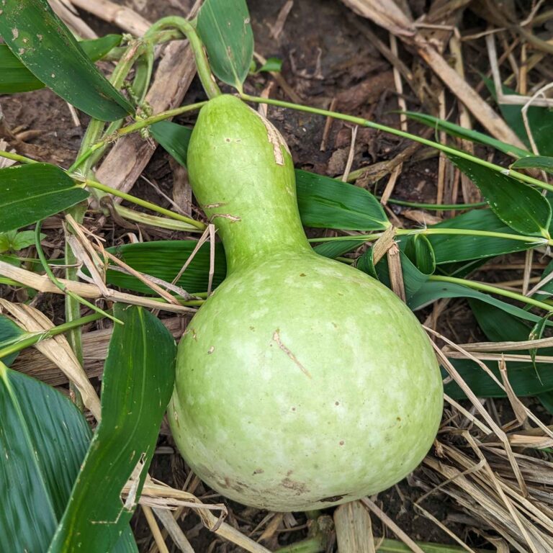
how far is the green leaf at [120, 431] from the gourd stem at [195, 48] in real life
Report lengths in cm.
~31 cm

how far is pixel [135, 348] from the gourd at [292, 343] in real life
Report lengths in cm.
~11 cm

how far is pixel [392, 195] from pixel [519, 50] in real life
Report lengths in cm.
~19 cm

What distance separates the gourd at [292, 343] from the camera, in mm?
~487 mm

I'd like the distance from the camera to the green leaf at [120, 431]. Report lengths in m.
~0.48 m

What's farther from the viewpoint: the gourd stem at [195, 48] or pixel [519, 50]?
pixel [519, 50]

